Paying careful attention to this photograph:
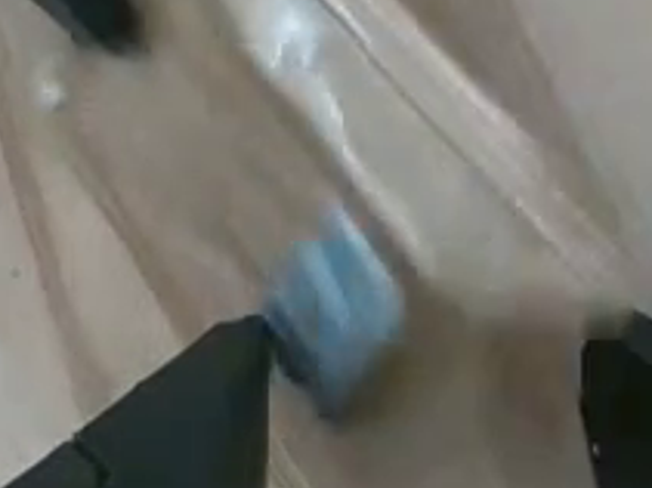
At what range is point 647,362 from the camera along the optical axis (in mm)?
90

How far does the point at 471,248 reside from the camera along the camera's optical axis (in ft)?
0.31

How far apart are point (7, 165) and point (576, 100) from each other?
0.200 feet

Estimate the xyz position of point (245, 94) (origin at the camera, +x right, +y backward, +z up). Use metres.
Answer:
(-0.008, -0.102, 0.015)

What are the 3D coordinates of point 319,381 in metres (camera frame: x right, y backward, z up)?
(-0.001, -0.097, -0.013)

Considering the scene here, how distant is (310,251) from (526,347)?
0.02m

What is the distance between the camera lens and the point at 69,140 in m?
0.11

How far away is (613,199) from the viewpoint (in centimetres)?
8.9

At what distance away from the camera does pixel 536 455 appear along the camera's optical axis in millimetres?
90

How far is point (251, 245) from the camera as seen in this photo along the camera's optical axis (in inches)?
3.97

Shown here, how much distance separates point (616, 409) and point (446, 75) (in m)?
0.04

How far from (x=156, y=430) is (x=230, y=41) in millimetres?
43

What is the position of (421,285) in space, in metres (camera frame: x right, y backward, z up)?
(0.009, -0.095, -0.004)

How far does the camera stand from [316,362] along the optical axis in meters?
0.10

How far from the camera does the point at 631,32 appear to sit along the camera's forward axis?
0.293 ft

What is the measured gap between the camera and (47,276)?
0.11 metres

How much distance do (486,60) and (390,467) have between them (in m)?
0.04
